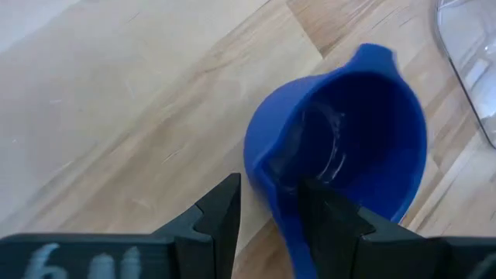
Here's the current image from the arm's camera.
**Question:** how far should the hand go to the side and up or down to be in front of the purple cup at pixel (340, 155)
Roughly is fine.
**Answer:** Right 4 centimetres, then up 0 centimetres.

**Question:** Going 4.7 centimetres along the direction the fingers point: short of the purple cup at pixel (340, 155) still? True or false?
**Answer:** False.

